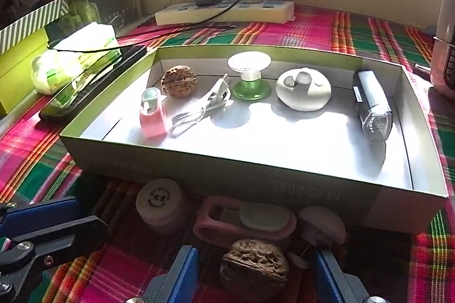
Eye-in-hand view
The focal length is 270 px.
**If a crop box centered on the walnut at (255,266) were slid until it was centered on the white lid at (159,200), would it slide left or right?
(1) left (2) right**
1

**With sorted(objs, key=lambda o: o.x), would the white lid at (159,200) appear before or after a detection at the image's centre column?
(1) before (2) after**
1

